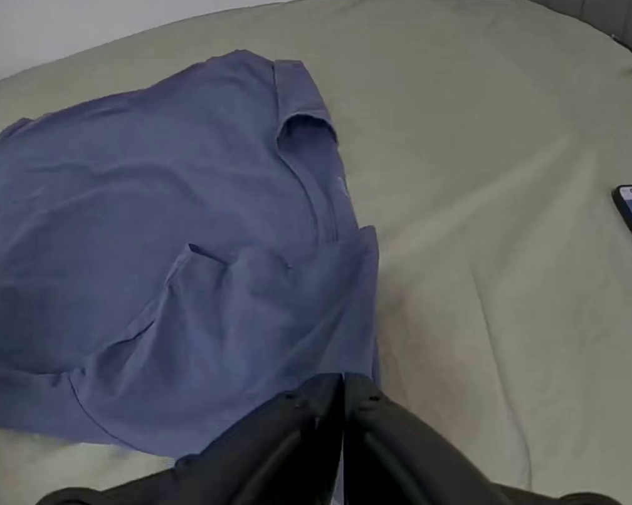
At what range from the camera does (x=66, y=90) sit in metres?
0.60

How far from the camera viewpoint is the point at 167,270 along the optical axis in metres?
0.27

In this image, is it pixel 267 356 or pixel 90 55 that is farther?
pixel 90 55

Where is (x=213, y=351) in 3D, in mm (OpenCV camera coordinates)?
(-67, 65, 223)

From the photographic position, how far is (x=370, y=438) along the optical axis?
76 mm

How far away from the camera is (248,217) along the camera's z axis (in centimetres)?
29.4

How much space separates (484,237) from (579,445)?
0.17m

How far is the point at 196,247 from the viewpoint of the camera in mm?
280

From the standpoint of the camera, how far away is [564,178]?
28.2cm

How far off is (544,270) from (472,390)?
111 millimetres

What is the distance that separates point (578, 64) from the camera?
16.06 inches

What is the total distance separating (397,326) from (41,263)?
13.07 inches

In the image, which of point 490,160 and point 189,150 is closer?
point 490,160

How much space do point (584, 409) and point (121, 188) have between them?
1.447ft

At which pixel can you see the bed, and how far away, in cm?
(488, 325), 21.7 cm

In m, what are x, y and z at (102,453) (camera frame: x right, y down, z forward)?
(-0.146, 0.139, 0.192)

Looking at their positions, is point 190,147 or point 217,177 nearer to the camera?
point 217,177

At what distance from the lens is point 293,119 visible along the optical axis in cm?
35.5
